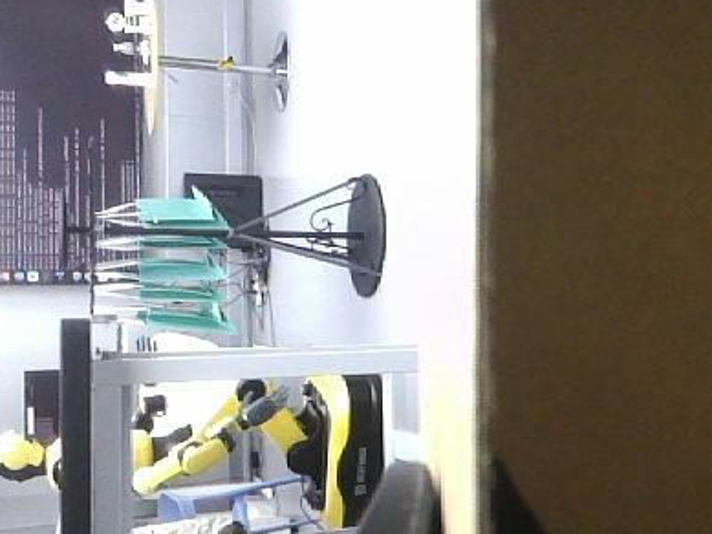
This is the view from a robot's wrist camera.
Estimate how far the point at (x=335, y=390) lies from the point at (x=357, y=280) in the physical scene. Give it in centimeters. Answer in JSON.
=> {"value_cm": 67.6}
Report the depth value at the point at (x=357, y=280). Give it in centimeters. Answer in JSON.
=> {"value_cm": 382.5}
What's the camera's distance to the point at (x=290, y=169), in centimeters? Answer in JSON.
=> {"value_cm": 481.4}
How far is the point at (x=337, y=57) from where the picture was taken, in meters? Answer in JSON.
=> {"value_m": 4.092}
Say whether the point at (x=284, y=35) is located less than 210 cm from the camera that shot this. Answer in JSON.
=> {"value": false}
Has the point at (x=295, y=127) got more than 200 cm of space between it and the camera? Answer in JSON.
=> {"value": true}
